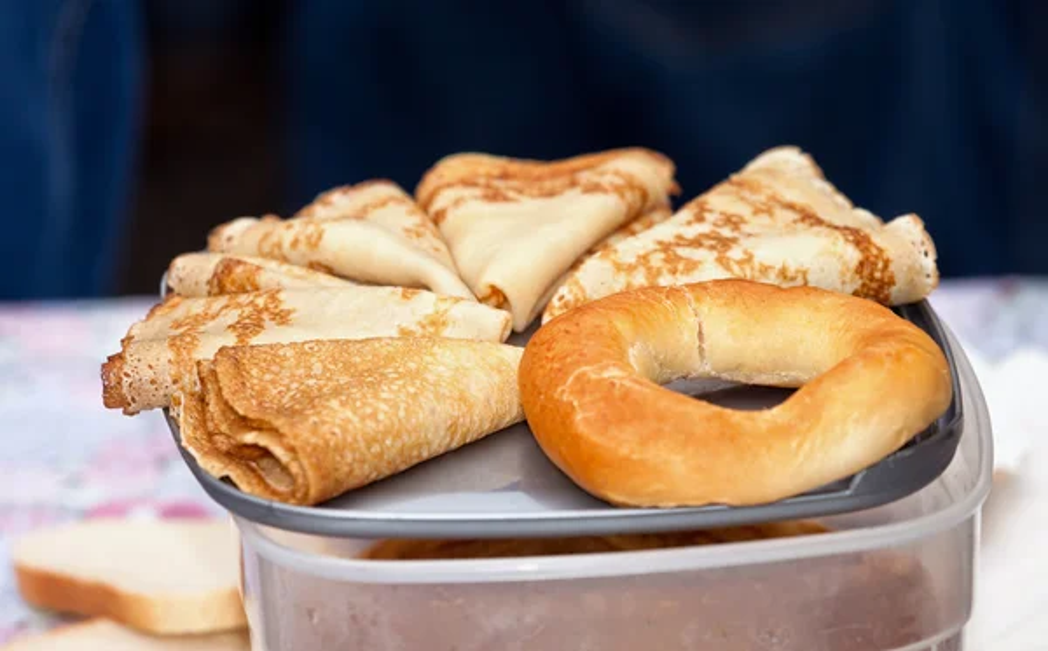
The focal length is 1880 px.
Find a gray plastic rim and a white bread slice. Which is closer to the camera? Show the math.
Gray plastic rim: at (622, 522), depth: about 43.2 cm
White bread slice: at (137, 573), depth: about 63.5 cm
Depths: 43.2 < 63.5
Closer to the camera: gray plastic rim
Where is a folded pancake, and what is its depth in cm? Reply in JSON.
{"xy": [276, 322], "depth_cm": 53.6}
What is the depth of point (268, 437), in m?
0.46
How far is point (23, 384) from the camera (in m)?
0.78
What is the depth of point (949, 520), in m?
0.46
